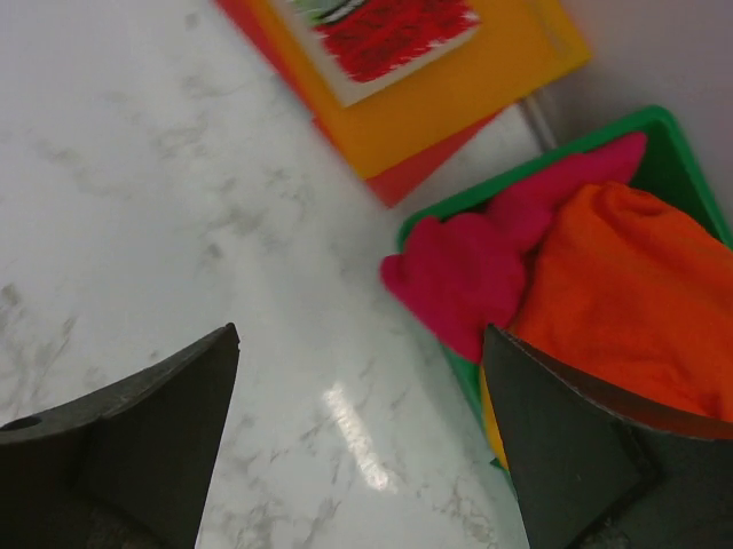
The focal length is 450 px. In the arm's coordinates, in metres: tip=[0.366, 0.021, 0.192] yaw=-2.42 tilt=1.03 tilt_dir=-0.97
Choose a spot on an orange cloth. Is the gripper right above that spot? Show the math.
Orange cloth: at (630, 302)
Where the gripper would land: (310, 343)
Gap right in the picture: about 0.178 m
Gap up in the picture: about 0.022 m
Picture right, in the arm's axes = (cos(yaw), sin(yaw)) = (cos(-2.42), sin(-2.42)) = (-0.751, -0.661)
Picture up, in the arm's axes = (-sin(yaw), cos(yaw)) = (0.661, -0.751)
Move = gap right * picture right + gap up * picture up = 0.178 * (-0.751, -0.661) + 0.022 * (0.661, -0.751) = (-0.119, -0.134) m
Target = tip + move = (0.366, 0.021) + (-0.119, -0.134) = (0.247, -0.113) m
Distance to move = sqrt((-0.119)^2 + (-0.134)^2) = 0.179 m
Lined up (within 0.02 m)? 0.179 >= 0.02, so no
